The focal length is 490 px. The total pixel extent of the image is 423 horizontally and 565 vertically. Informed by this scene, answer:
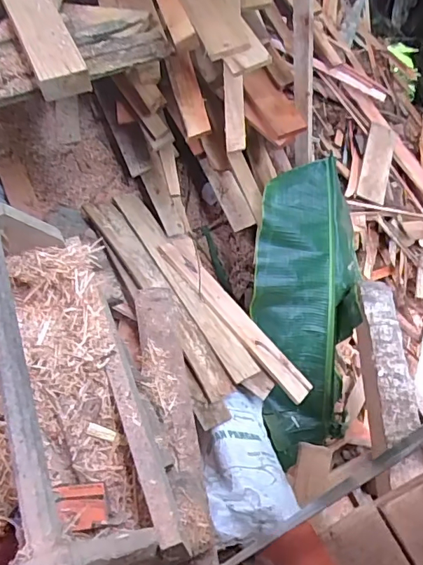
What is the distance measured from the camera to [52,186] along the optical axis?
1822mm

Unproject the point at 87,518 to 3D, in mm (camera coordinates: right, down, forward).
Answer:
(-164, 313, 653)

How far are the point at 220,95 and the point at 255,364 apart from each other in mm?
923

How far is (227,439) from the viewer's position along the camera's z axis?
1347 millimetres

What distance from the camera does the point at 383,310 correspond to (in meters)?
1.50

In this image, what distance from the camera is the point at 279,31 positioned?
1.90 m

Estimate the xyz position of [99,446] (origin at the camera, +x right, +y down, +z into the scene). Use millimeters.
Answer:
(-154, 226, 676)

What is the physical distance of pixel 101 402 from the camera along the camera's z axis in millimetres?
686

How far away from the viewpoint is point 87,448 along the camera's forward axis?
2.225 feet

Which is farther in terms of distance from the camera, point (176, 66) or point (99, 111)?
point (99, 111)

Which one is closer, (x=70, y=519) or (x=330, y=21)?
(x=70, y=519)

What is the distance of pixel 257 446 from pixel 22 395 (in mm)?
910

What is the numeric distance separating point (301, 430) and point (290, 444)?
0.201ft

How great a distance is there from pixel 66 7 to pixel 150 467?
1671mm

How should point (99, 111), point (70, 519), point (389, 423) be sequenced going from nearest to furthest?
point (70, 519), point (389, 423), point (99, 111)

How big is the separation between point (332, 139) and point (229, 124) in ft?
1.92

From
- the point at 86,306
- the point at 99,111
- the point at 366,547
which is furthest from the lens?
the point at 99,111

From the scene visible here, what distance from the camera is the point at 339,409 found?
5.880 ft

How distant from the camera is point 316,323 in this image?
1.63 metres

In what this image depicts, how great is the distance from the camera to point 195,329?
150.6 cm

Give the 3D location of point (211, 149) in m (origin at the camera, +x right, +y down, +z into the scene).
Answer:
(0.002, -0.459, 1.704)

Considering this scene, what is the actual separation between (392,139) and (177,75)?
101.4 cm

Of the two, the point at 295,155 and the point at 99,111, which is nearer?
the point at 295,155
